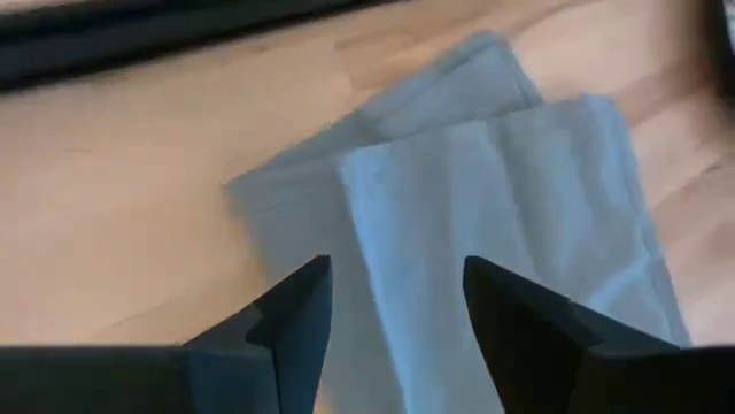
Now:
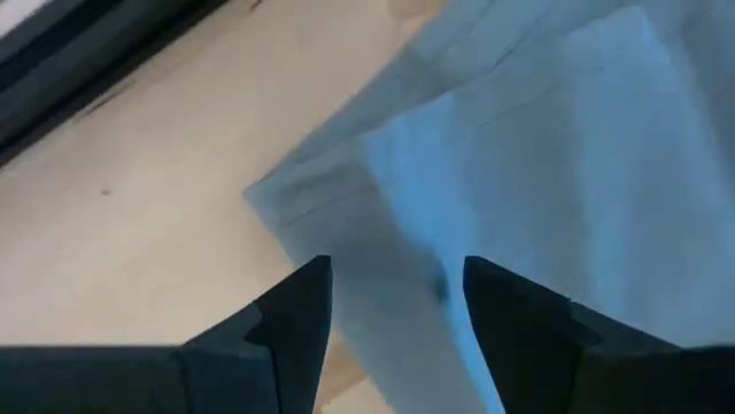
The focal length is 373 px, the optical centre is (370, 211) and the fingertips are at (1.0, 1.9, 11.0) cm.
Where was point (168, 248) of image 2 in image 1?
[138, 215]
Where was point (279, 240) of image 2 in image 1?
[247, 222]
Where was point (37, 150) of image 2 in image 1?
[23, 98]
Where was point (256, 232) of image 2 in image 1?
[226, 214]
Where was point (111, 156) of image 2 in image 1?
[101, 124]
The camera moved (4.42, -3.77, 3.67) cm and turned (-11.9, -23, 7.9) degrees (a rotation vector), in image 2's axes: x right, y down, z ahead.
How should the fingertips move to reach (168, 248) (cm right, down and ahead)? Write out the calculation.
In image 1: (138, 215)
Lens distortion: small
Corrected for the turn = (138, 215) rotated by (11.9, 23, -7.9) degrees = (308, 159)
Parallax in x = 308 - 168 = 140 px
Pixels from centre = 308 - 370 = -62 px
Depth = (focal length * move right - pixels from centre * move ahead) / parallax = (373 * 4.42 - (-62) * 3.67) / 140 = (1648.66 - (-227.54)) / 140 = 1876.2 / 140 = 13.4 cm
Right of the camera = (x - centre x) * depth / focal length = (168 - 370) * 13.4 / 373 = -7.3 cm
Down from the camera = (y - centre y) * depth / focal length = (248 - 211) * 13.4 / 373 = 1.3 cm
Offset = (right, down, depth) - fingertips = (-7.3, 1.3, 13.4) - (1.0, 1.9, 11.0) = (-8.3, -0.6, 2.4) cm
If I closed now, would that point be between the fingertips? no
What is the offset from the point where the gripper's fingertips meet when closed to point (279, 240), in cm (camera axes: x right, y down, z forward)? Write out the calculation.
In image 1: (247, 222)
Lens distortion: small
Corrected for the turn = (247, 222) rotated by (11.9, 23, -7.9) degrees = (398, 150)
Parallax in x = 398 - 279 = 119 px
Pixels from centre = 398 - 370 = 28 px
Depth = (focal length * move right - pixels from centre * move ahead) / parallax = (373 * 4.42 - 28 * 3.67) / 119 = (1648.66 - 102.76) / 119 = 1545.9 / 119 = 13.0 cm
Right of the camera = (x - centre x) * depth / focal length = (279 - 370) * 13.0 / 373 = -3.2 cm
Down from the camera = (y - centre y) * depth / focal length = (240 - 211) * 13.0 / 373 = 1.0 cm
Offset = (right, down, depth) - fingertips = (-3.2, 1.0, 13.0) - (1.0, 1.9, 11.0) = (-4.2, -0.9, 2.0) cm
If I closed now, would that point be between the fingertips? no
